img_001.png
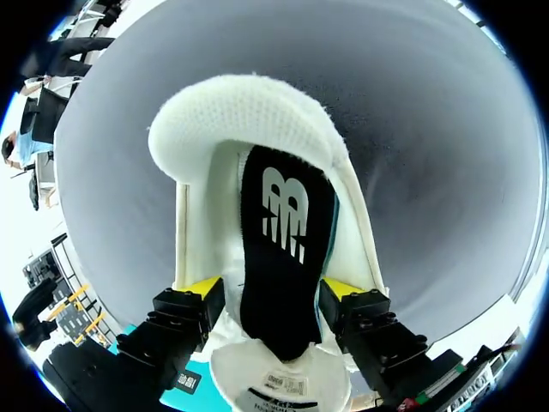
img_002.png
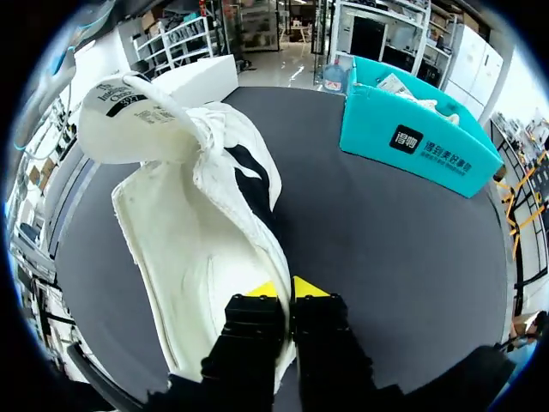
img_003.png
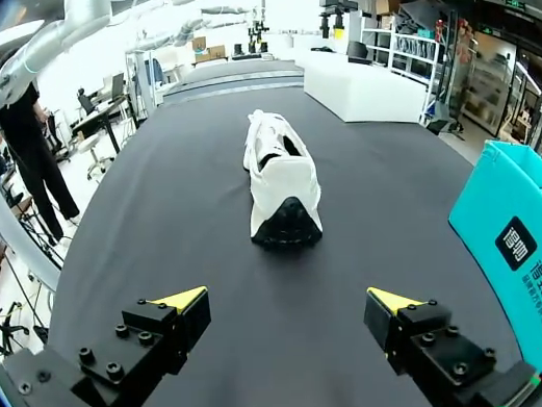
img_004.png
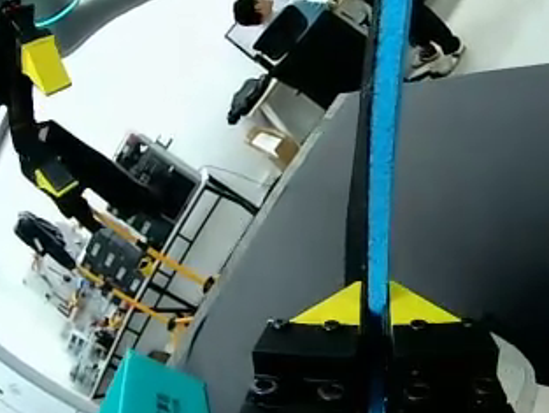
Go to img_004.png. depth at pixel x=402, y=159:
19 inches
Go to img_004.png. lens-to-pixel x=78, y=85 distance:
107 inches
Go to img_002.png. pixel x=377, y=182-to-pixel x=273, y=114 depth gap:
4 inches
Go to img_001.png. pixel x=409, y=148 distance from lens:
5 inches
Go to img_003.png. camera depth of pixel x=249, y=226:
12 inches
